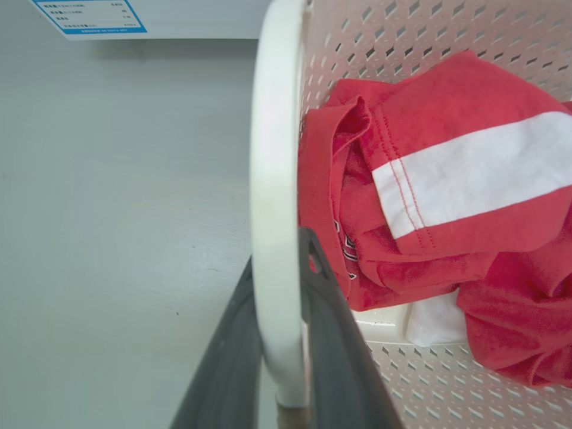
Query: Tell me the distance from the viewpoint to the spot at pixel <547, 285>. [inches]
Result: About 6.0 in.
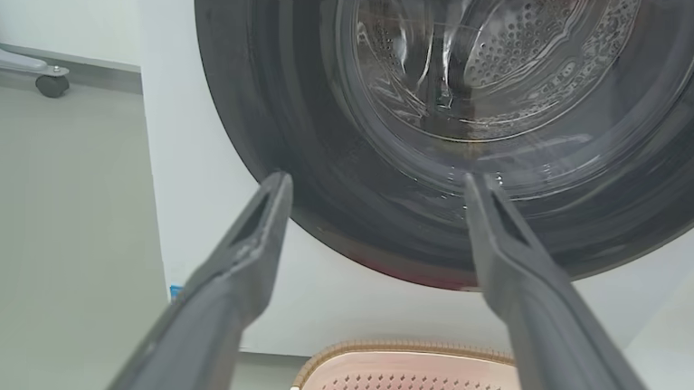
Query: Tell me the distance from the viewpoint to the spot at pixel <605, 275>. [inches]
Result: About 19.5 in.
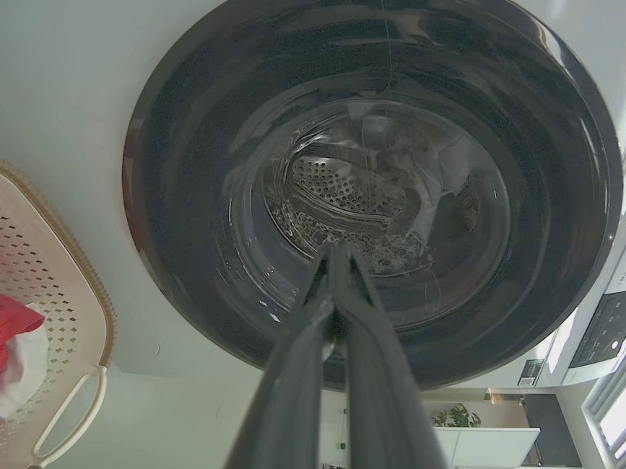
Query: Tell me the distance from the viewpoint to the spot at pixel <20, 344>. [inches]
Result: About 16.3 in.
